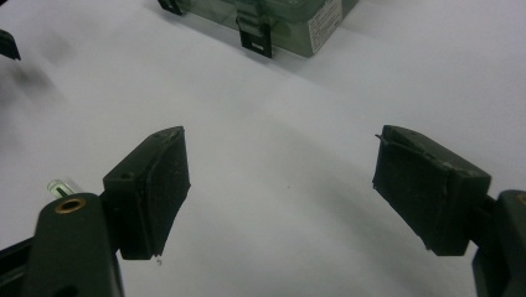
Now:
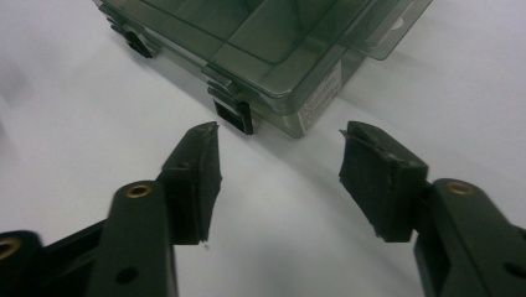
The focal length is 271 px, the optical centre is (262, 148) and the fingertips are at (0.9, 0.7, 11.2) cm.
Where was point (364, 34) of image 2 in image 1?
out of view
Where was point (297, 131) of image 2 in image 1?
[307, 47]
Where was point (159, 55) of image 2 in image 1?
[188, 12]
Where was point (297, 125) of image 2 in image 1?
[307, 39]
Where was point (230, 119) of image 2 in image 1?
[253, 47]
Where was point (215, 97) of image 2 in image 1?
[242, 24]
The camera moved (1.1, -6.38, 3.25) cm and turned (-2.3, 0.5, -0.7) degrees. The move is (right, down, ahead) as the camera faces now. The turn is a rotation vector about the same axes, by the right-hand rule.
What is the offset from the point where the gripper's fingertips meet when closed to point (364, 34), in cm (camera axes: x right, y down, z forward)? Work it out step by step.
Same point in image 1: out of view, so can't triangulate
Estimated depth ≈ 12.3 cm
Right of the camera = (x - centre x) · depth / focal length = (364 - 262) · 12.3 / 271 = 4.6 cm
Down from the camera = (y - centre y) · depth / focal length = (34 - 148) · 12.3 / 271 = -5.2 cm
From the fingertips = (right, down, depth) - fingertips = (4.6, -5.2, 12.3) - (0.9, 0.7, 11.2) = (3.7, -5.9, 1.1) cm
Is that point where the fingertips would close? no
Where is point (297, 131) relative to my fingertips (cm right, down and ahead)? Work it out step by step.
Same point in image 1: (307, 47)
Lens distortion: small
With the camera's turn undone = (307, 47) rotated by (2.3, -0.5, 0.7) degrees = (307, 35)
Parallax in y = 35 - 131 = -96 px
Pixels from centre = 35 - 148 = -113 px
Depth = (focal length · move down - pixels from centre · move ahead) / parallax = (271 · (-6.38) - (-113) · 3.25) / (-96) = (-1728.98 - (-367.25)) / (-96) = -1361.73 / (-96) = 14.2 cm
Right of the camera = (x - centre x) · depth / focal length = (297 - 262) · 14.2 / 271 = 1.8 cm
Down from the camera = (y - centre y) · depth / focal length = (131 - 148) · 14.2 / 271 = -0.9 cm
From the fingertips = (right, down, depth) - fingertips = (1.8, -0.9, 14.2) - (0.9, 0.7, 11.2) = (0.9, -1.6, 3.0) cm
Is that point where the fingertips would close? no
